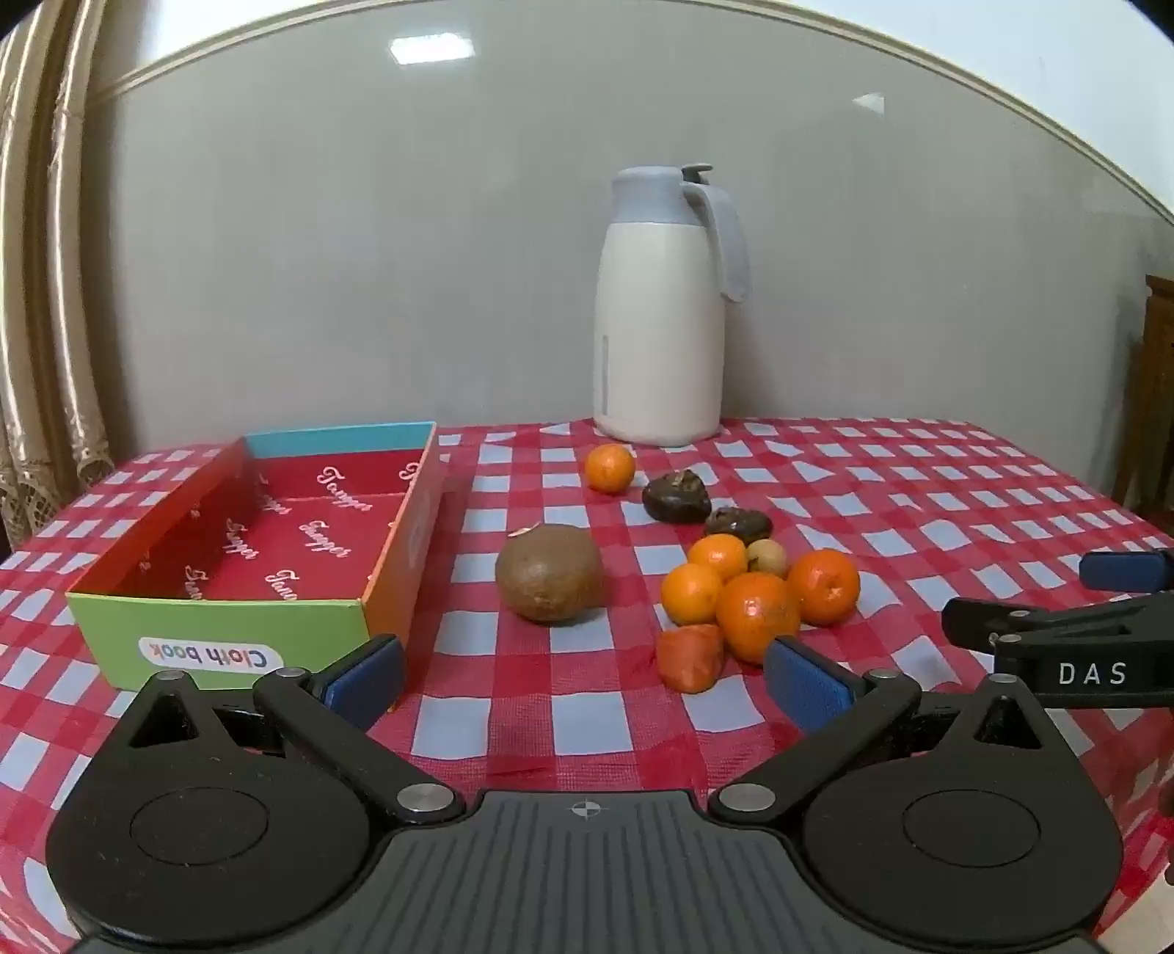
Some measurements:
Edge to edge, how wide is the brown kiwi at (548,571) (inches)?
2.0 inches
Given the box at (287,551) and the orange at (756,604), return the one closer to the camera.
the orange
nearer the camera? the brown kiwi at (548,571) or the white thermos jug at (674,263)
the brown kiwi
